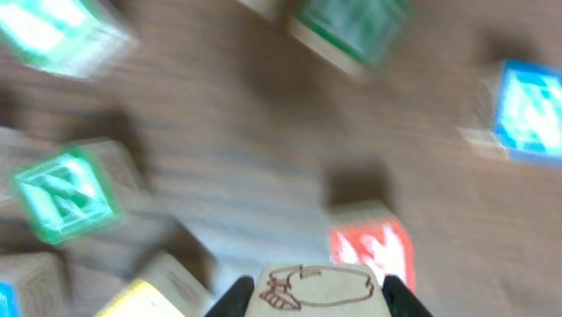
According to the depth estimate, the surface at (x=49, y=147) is 6.8 in from the camera.
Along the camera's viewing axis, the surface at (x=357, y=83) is 6.6 in out.
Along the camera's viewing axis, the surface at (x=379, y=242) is 5.7 in out.
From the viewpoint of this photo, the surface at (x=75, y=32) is 5.4 in away.
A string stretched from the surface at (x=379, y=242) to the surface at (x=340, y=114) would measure 2.4 in.
